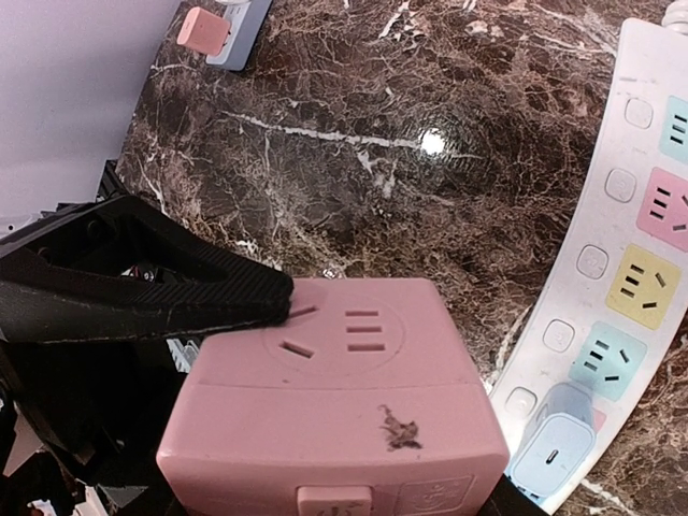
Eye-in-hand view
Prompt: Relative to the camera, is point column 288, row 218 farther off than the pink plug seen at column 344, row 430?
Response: Yes

